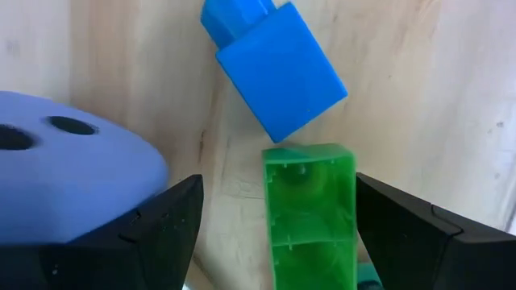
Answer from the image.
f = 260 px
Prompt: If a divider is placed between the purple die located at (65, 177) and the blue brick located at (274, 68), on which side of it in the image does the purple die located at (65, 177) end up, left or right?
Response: left

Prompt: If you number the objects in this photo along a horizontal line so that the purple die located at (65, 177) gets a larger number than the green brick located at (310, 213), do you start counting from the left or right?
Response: right

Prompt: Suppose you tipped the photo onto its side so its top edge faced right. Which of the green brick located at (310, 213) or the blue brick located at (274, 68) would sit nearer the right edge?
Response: the blue brick

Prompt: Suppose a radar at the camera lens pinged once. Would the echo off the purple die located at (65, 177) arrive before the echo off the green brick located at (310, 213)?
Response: yes

